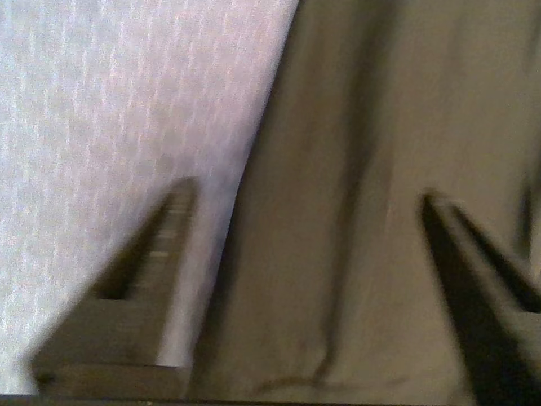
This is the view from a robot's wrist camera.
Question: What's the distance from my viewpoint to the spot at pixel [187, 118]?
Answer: roughly 122 millimeters

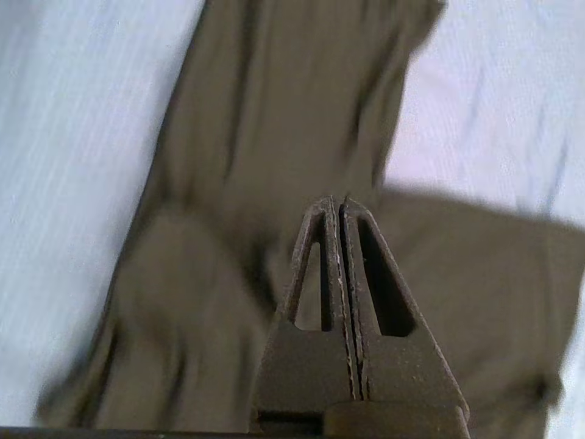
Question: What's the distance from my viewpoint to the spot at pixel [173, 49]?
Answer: roughly 261 millimeters

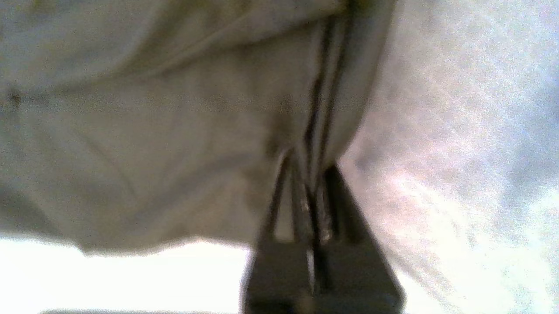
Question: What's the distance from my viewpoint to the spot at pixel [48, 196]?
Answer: roughly 161 millimeters

